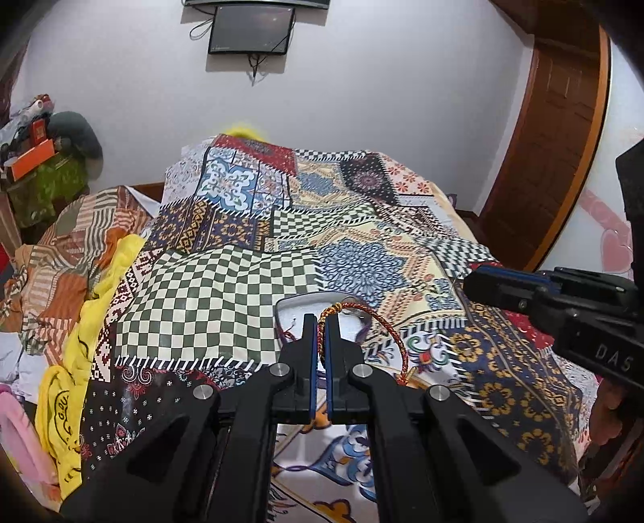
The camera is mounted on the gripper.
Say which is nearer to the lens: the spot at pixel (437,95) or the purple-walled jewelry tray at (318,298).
the purple-walled jewelry tray at (318,298)

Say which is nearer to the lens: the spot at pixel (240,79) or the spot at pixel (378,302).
the spot at pixel (378,302)

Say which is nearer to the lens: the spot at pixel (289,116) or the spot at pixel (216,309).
the spot at pixel (216,309)

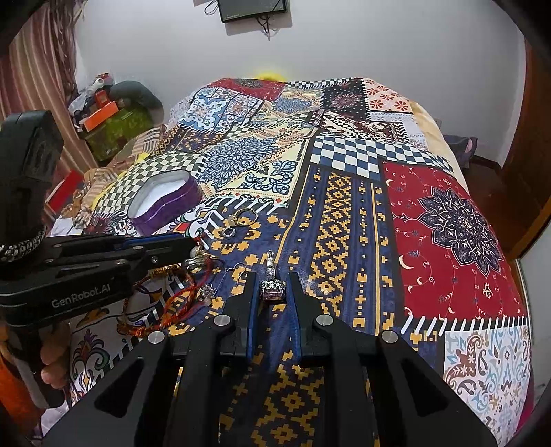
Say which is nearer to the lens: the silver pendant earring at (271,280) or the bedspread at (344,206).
the silver pendant earring

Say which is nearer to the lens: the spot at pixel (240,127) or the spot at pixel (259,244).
the spot at pixel (259,244)

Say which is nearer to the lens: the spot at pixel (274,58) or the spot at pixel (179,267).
the spot at pixel (179,267)

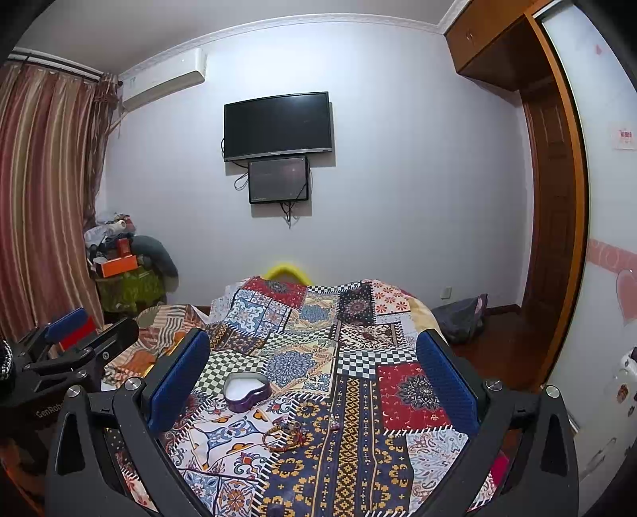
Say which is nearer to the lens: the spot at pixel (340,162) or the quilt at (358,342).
the quilt at (358,342)

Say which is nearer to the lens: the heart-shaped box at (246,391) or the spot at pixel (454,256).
the heart-shaped box at (246,391)

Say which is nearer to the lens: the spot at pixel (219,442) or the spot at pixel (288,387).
the spot at pixel (219,442)

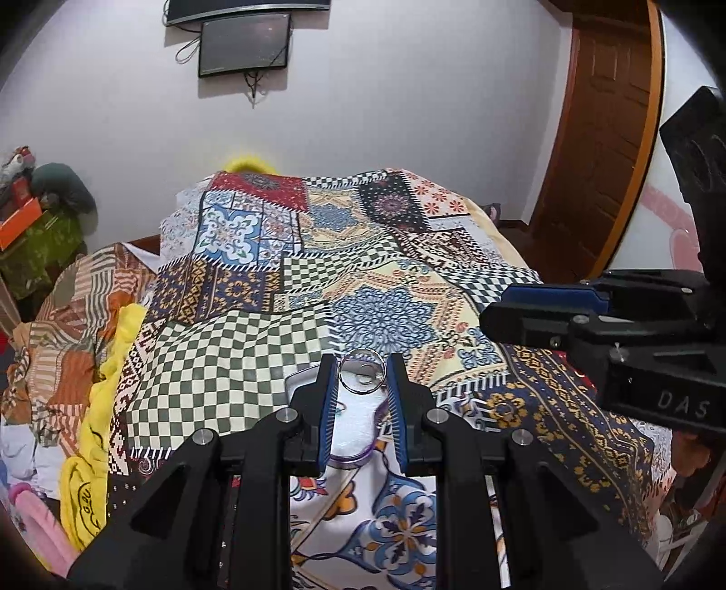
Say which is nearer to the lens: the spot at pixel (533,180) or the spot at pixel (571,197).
the spot at pixel (571,197)

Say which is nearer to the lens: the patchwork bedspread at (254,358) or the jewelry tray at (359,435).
the jewelry tray

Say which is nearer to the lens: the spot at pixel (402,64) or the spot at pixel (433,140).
the spot at pixel (402,64)

